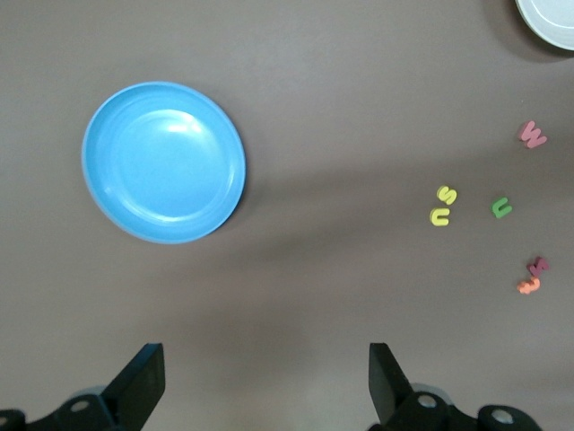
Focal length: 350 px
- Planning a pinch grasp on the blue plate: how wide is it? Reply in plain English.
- Approximately 20cm.
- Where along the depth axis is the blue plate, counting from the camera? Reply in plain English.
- The blue plate sits about 44cm away.
